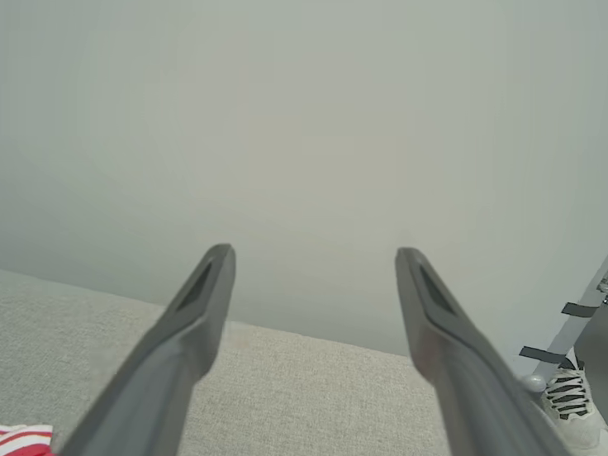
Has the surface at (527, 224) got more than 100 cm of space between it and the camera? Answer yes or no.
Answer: No
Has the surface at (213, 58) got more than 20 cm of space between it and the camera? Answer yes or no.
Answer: Yes
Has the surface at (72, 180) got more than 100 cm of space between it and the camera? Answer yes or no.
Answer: No
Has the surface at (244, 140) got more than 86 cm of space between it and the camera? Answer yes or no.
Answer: No
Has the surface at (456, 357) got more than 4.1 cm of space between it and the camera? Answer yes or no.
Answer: Yes
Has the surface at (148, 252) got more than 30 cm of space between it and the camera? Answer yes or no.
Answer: Yes
